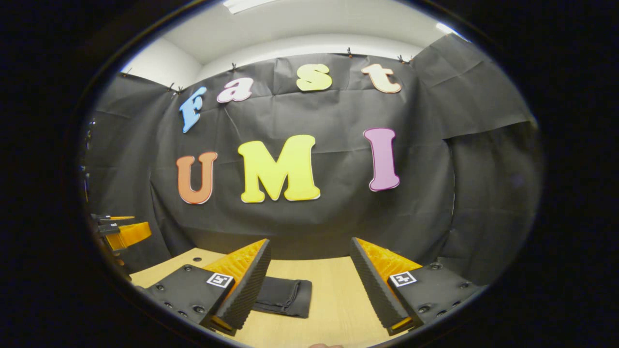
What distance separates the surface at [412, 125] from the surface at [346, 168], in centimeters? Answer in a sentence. Between the surface at [412, 125] and the surface at [346, 168], the distance is 45.9 centimeters.
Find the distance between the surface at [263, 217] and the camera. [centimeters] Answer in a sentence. The surface at [263, 217] appears at a camera distance of 68.2 centimeters.
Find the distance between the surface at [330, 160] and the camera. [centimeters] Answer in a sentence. The distance from the camera to the surface at [330, 160] is 67.6 centimeters.
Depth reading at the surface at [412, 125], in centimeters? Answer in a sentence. The depth of the surface at [412, 125] is 64.3 centimeters.
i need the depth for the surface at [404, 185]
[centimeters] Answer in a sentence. The z-distance from the camera to the surface at [404, 185] is 66.6 centimeters.
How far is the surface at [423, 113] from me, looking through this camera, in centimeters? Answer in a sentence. As far as I can tell, the surface at [423, 113] is 63.2 centimeters from the camera.
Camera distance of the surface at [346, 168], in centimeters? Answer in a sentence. In this image, the depth of the surface at [346, 168] is roughly 66.9 centimeters.
